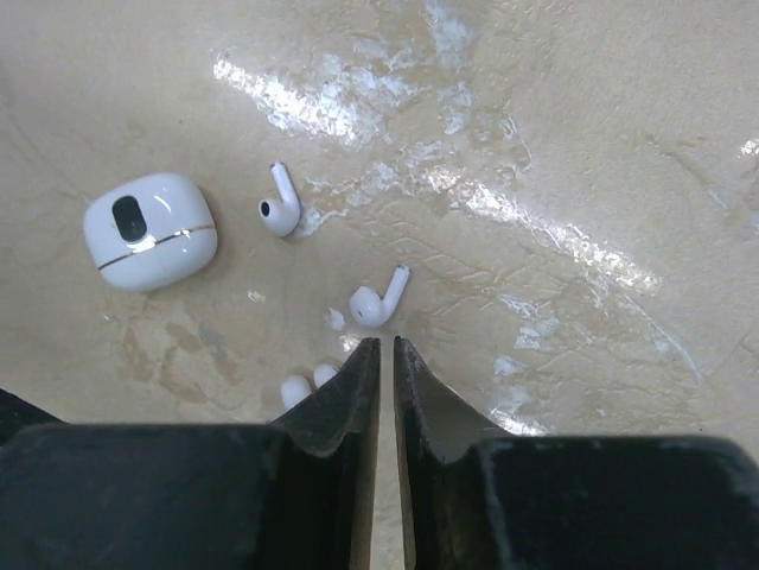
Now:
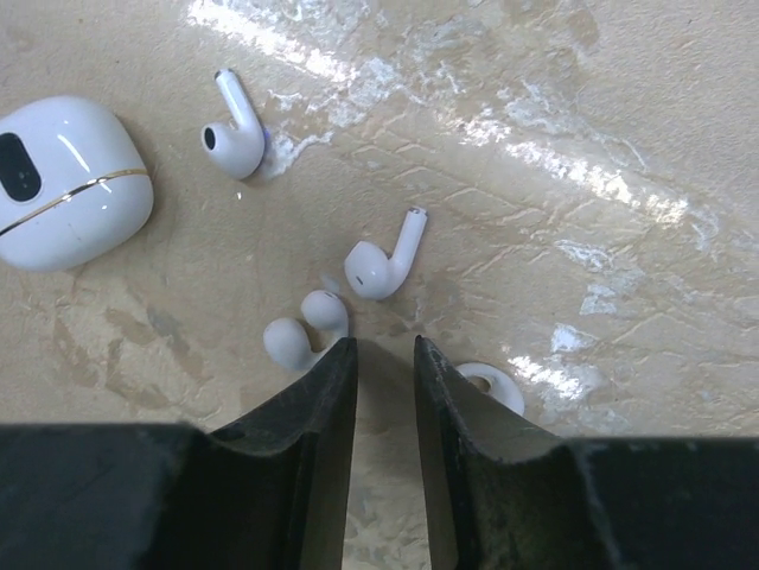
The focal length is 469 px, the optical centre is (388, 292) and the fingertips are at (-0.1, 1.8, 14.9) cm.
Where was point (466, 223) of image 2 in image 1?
[437, 279]
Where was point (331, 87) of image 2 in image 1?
[349, 179]
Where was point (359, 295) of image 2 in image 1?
[359, 323]
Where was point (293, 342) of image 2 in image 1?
[306, 357]
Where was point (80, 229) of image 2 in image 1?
[166, 264]
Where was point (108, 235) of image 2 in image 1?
[183, 269]
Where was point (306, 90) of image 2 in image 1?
[332, 180]
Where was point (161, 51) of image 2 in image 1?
[234, 146]
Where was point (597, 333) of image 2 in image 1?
[526, 362]
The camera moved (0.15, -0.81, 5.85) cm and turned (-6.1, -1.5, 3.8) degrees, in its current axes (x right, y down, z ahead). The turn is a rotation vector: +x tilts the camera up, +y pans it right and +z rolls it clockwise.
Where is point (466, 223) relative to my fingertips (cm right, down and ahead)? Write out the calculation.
In image 1: (437, 279)
Lens distortion: small
Without the rotation = (437, 279) rotated by (6.1, 1.5, -3.8) degrees = (447, 225)
Disparity in x = 447 - 466 = -19 px
Pixels from centre = 447 - 388 = 59 px
Depth = (focal length * move right - pixels from centre * move ahead) / disparity = (469 * 0.15 - 59 * 5.85) / (-19) = (70.35 - 345.15) / (-19) = -274.8 / (-19) = 14.5 cm
Right of the camera = (x - centre x) * depth / focal length = (466 - 388) * 14.5 / 469 = 2.4 cm
Down from the camera = (y - centre y) * depth / focal length = (223 - 292) * 14.5 / 469 = -2.1 cm
From the fingertips = (right, down, depth) - fingertips = (2.4, -2.1, 14.5) - (-0.1, 1.8, 14.9) = (2.5, -3.9, -0.4) cm
Between the fingers? no
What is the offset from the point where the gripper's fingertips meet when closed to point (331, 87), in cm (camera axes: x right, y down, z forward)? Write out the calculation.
In image 1: (349, 179)
Lens distortion: small
Without the rotation = (349, 179) rotated by (6.1, 1.5, -3.8) degrees = (351, 127)
Disparity in y = 127 - 87 = 40 px
Pixels from centre = 127 - 292 = -165 px
Depth = (focal length * move down - pixels from centre * move ahead) / disparity = (469 * (-0.81) - (-165) * 5.85) / 40 = (-379.89 - (-965.25)) / 40 = 585.36 / 40 = 14.6 cm
Right of the camera = (x - centre x) * depth / focal length = (331 - 388) * 14.6 / 469 = -1.8 cm
Down from the camera = (y - centre y) * depth / focal length = (87 - 292) * 14.6 / 469 = -6.4 cm
From the fingertips = (right, down, depth) - fingertips = (-1.8, -6.4, 14.6) - (-0.1, 1.8, 14.9) = (-1.7, -8.2, -0.3) cm
Between the fingers? no
